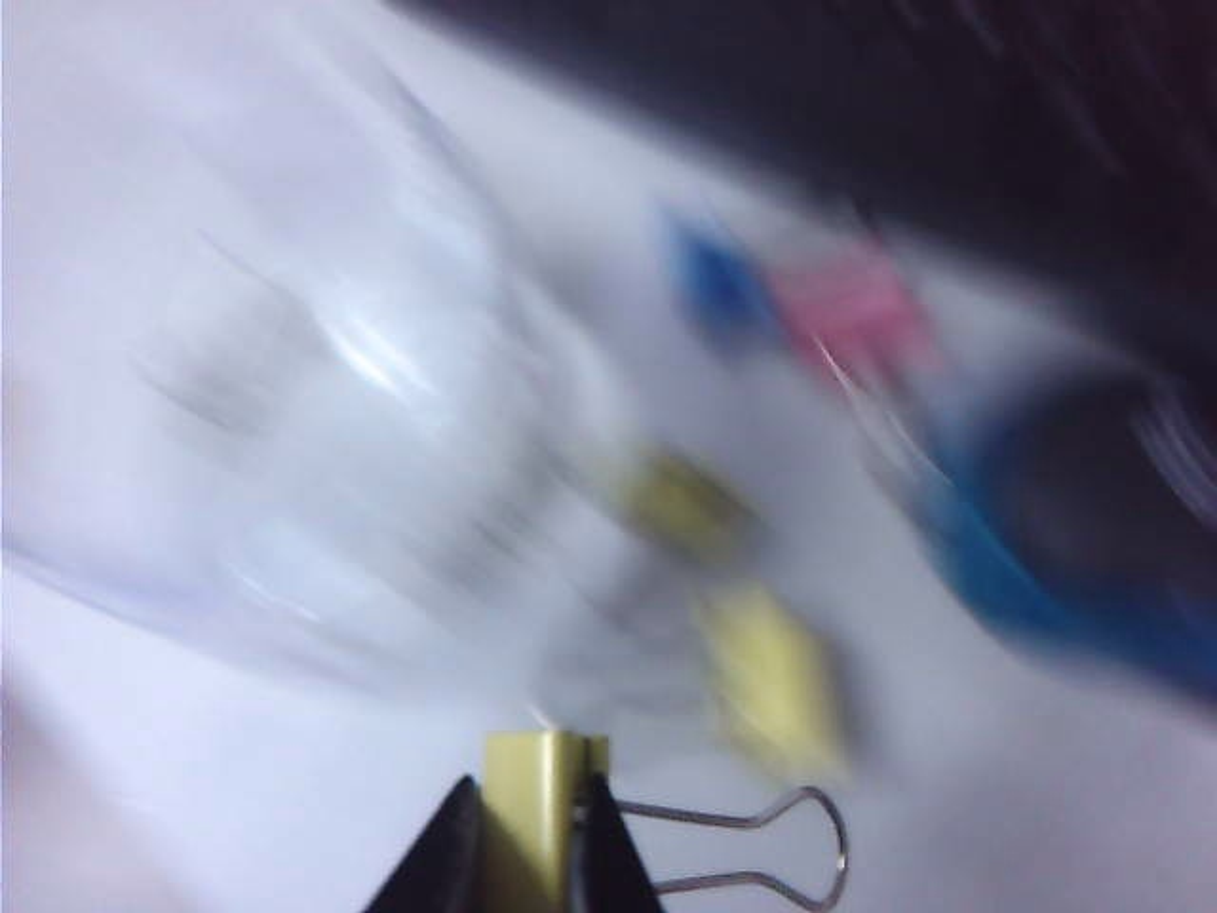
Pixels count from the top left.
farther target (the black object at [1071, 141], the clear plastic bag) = The clear plastic bag
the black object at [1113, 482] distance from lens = 0.139 meters
